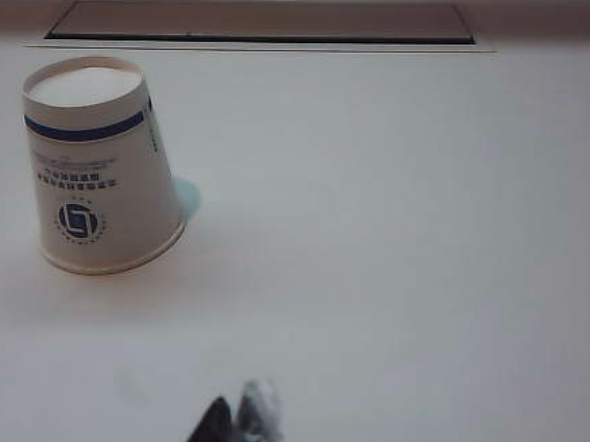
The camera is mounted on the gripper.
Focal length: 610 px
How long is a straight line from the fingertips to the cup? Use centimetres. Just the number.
20.1
